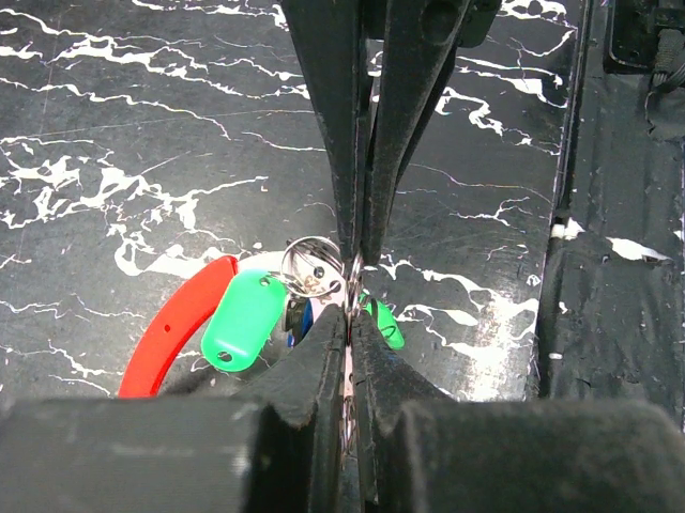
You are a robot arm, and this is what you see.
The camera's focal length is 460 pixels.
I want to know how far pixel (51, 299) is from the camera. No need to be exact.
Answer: Estimated at 9 in.
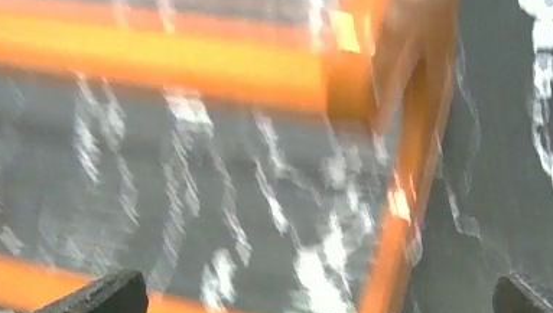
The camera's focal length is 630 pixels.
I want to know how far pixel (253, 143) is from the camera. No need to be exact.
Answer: Estimated at 14 in.
